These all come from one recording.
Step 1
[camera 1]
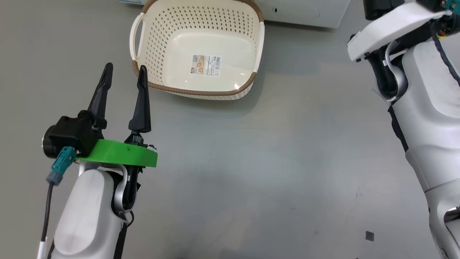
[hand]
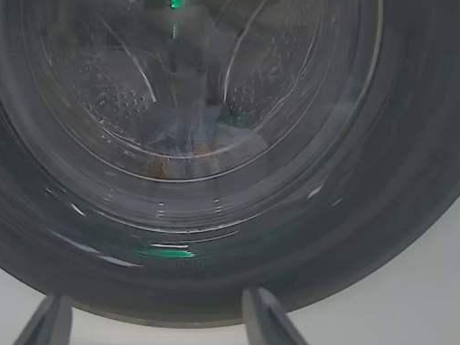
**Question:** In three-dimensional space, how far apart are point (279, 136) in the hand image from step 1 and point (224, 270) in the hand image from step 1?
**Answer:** I get 4.9 inches.

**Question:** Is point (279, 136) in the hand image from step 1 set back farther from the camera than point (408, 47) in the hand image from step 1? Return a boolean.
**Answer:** True

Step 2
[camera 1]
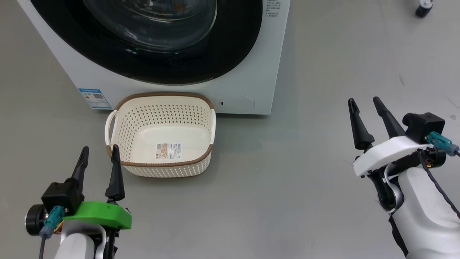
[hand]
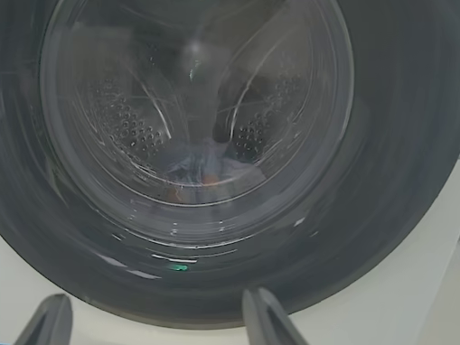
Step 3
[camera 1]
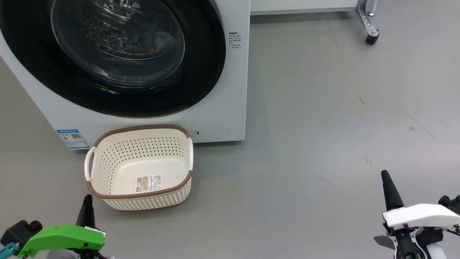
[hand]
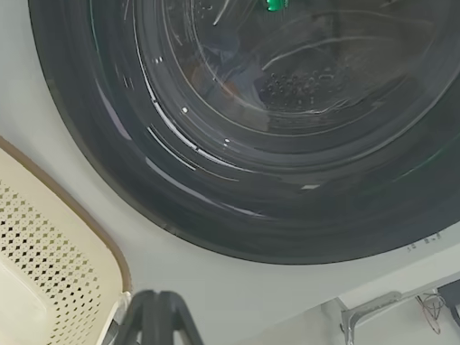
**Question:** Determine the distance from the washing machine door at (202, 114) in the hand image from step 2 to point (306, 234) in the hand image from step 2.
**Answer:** Looks like 6.5 inches.

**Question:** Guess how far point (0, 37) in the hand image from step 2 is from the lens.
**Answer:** 15.3 inches, roughly.

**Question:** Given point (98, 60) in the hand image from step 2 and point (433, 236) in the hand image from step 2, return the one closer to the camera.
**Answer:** Should be point (98, 60) in the hand image from step 2.

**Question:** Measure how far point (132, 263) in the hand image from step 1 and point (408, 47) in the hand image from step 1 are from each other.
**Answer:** The distance is about 10.3 inches.

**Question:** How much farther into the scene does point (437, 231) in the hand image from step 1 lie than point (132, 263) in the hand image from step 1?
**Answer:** About 2.4 inches.

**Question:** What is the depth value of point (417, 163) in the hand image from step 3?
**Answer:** About 17.3 inches.

